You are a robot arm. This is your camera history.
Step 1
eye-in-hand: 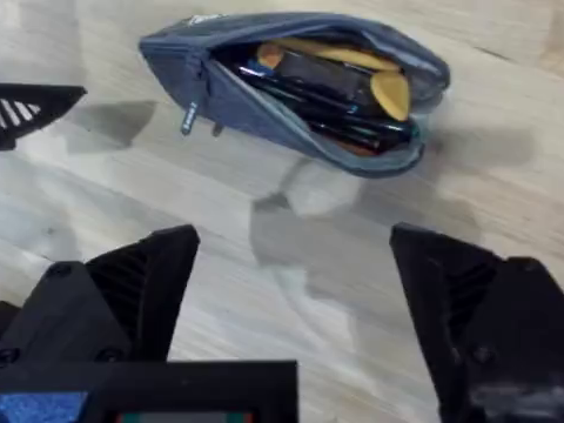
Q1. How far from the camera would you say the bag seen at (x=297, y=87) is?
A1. 33.8 cm.

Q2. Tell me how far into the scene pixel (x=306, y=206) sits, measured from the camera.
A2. 38.2 cm.

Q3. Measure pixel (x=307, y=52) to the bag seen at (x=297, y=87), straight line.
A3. 2.8 cm.

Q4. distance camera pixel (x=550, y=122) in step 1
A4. 34.0 cm.

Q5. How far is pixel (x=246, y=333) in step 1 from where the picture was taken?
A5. 40.5 cm.

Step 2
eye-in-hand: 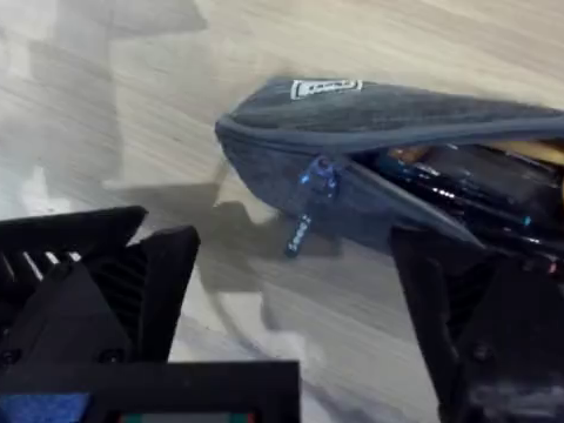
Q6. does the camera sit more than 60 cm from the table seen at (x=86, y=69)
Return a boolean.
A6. False

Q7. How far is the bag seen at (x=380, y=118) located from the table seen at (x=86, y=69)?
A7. 20.8 cm.

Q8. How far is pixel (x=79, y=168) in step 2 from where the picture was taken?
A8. 29.9 cm.

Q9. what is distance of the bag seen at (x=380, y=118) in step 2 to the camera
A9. 18.9 cm.

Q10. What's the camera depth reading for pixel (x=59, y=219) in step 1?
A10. 42.4 cm.

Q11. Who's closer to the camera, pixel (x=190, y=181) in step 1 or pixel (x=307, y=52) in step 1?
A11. Pixel (x=307, y=52) in step 1.

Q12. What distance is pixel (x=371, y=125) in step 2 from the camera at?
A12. 18.4 cm.

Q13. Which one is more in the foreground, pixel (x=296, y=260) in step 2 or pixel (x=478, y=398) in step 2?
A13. Pixel (x=478, y=398) in step 2.

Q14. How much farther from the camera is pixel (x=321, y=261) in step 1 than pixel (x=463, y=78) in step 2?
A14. 13.2 cm.

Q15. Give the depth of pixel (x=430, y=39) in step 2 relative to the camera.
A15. 25.4 cm.

